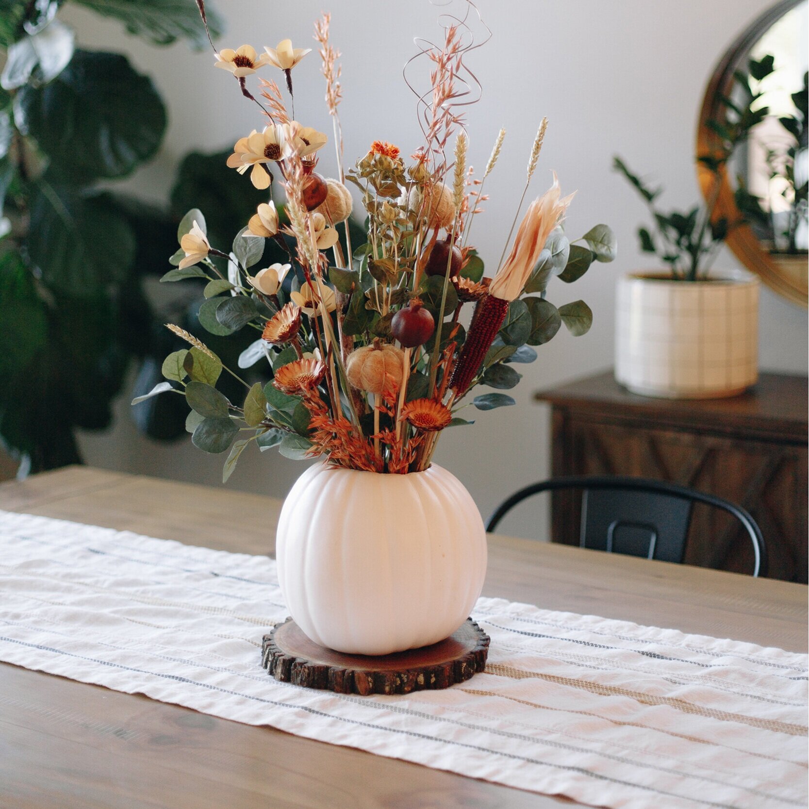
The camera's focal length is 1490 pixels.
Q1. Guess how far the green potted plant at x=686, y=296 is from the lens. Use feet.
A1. 8.8

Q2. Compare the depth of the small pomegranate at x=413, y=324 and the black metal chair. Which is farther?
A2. black metal chair

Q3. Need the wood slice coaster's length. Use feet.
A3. 0.7

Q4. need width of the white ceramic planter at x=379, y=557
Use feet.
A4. 0.7

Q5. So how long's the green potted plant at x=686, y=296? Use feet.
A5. 2.1

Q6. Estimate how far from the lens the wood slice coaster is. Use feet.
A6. 4.9

